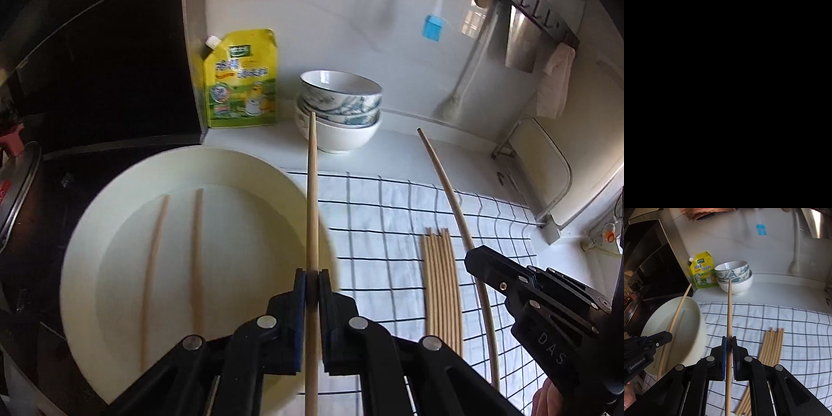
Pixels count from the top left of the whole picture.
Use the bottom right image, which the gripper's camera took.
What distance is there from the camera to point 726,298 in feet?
1.274

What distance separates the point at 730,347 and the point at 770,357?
155mm

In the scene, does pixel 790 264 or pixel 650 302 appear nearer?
pixel 790 264

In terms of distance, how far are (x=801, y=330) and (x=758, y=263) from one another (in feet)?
0.970

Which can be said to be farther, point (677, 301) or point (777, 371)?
point (677, 301)

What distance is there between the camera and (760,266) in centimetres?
36.4

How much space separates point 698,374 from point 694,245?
18.49 inches

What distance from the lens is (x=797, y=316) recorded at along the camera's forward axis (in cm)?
23.5

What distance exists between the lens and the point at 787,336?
0.229 meters

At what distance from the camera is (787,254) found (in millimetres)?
279

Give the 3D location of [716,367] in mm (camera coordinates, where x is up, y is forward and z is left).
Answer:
(-44, 69, 9)

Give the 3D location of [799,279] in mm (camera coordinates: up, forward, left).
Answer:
(146, 324, -306)

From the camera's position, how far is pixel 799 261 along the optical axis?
27.2 centimetres

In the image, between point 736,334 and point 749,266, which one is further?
point 749,266

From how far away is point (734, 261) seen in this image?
0.348m

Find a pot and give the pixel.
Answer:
(632,311)

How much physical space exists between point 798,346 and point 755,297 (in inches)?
8.94

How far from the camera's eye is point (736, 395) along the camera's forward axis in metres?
0.164

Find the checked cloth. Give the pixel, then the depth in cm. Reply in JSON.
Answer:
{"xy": [799, 336], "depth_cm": 21.7}
